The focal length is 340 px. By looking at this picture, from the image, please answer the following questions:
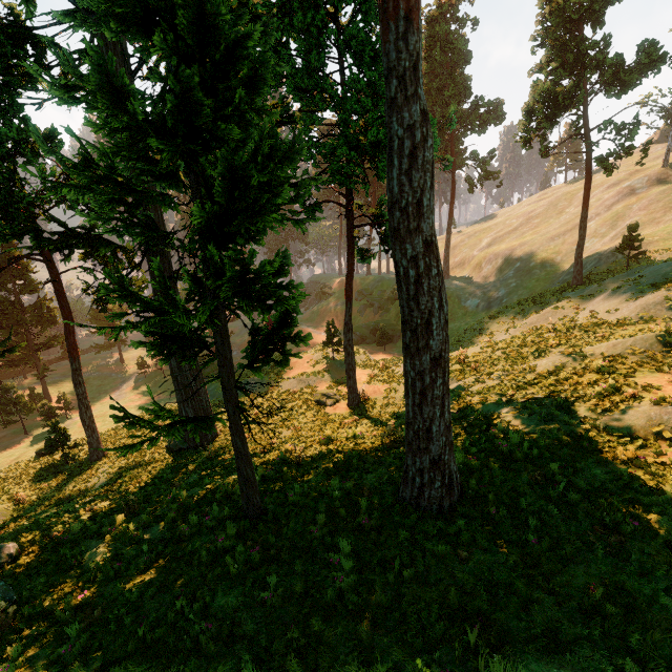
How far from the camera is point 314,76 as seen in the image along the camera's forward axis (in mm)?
13156

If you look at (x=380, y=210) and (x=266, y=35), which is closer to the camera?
(x=266, y=35)

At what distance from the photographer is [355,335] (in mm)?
47906

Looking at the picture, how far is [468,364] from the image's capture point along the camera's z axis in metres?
18.0

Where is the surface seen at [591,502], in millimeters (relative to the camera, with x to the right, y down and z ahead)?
(4902, 3191, 6441)

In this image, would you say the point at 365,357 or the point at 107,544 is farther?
the point at 365,357

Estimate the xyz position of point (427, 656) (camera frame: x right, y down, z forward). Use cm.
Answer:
(118, 413, 433)

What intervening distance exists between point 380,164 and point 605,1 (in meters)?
24.1

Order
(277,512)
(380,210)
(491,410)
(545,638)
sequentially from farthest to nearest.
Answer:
(380,210) > (491,410) > (277,512) > (545,638)

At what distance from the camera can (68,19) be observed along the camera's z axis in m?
6.12

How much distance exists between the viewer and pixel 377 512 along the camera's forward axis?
7195 mm

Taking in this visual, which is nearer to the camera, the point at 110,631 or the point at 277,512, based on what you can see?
the point at 110,631

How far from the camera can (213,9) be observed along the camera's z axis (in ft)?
16.1

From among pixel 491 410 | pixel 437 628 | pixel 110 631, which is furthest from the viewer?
pixel 491 410

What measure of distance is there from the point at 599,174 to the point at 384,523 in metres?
74.9

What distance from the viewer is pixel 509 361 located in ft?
54.4

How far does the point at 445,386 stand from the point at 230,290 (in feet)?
14.4

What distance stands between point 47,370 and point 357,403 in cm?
4638

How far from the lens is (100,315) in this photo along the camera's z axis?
55062 mm

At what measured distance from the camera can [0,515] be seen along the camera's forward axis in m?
16.7

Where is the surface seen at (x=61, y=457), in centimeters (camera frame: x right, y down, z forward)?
(-1934, 854, 2367)

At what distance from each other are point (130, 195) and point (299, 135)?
3.09 metres

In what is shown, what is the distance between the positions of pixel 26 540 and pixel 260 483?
754 centimetres
